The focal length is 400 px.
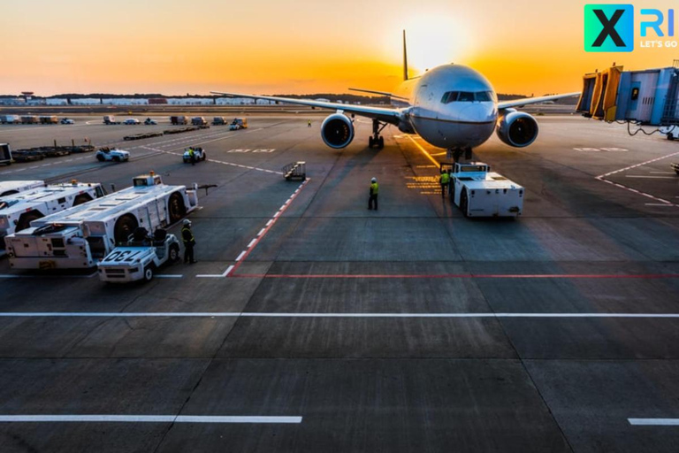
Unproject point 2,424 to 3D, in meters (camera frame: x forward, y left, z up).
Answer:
(7.69, 6.49, -3.80)

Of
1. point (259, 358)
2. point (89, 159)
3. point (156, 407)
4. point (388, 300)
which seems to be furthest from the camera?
point (89, 159)

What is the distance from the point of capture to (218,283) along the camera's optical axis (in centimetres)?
1370

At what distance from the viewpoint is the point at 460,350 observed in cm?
967

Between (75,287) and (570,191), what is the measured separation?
27.3 m

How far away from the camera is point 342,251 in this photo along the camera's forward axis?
16.4 m

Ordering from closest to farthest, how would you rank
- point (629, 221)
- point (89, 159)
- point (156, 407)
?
point (156, 407), point (629, 221), point (89, 159)

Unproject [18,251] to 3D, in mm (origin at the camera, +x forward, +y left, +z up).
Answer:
(14602, 11746, -921)

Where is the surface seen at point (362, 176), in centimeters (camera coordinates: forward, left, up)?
(3112, -176, 389)

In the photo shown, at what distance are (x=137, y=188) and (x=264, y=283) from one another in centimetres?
1144

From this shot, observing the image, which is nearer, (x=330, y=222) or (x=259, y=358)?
(x=259, y=358)

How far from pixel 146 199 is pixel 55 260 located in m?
4.71

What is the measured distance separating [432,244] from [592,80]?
23.7 meters

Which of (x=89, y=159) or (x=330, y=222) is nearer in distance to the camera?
(x=330, y=222)

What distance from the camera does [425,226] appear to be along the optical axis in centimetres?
1933

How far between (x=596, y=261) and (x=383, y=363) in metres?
10.5

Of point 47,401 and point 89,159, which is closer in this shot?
point 47,401

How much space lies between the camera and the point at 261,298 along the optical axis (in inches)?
494

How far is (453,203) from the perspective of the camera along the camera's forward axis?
929 inches

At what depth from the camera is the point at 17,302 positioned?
12758mm

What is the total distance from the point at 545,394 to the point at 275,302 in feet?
24.7

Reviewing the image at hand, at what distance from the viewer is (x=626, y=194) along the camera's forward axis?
25172 millimetres

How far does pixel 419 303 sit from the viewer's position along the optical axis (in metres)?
12.1
